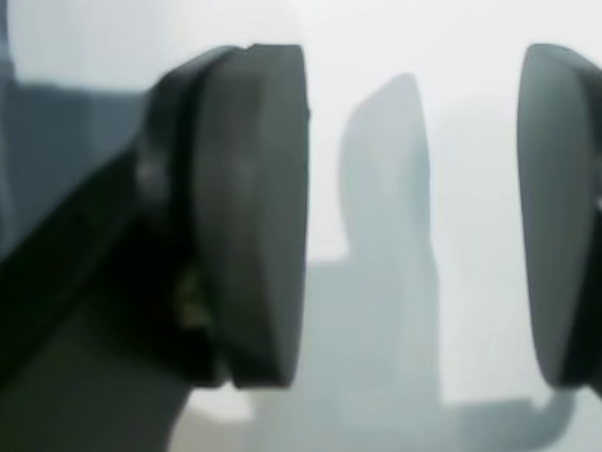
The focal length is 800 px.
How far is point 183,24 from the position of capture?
0.468 feet

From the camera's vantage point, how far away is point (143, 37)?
143mm

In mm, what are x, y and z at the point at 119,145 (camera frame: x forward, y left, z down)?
(149, 31, -15)

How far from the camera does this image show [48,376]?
0.071m

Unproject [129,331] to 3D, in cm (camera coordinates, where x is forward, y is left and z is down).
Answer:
(8.6, 1.6, 1.0)

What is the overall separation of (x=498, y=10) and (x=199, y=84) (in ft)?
0.270

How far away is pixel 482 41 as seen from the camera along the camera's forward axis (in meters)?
0.151

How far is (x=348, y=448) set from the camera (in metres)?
0.178

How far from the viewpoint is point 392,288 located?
0.546ft

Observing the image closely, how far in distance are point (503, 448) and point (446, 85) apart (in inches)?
3.41

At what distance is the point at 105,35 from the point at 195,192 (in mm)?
67

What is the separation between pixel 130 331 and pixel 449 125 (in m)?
0.089

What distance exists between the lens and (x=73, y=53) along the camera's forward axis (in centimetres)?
14.2

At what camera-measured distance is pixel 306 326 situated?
166 mm

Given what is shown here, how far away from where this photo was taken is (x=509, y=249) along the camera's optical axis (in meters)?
0.167

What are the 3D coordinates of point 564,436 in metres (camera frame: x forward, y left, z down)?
(0.186, -0.063, 0.050)
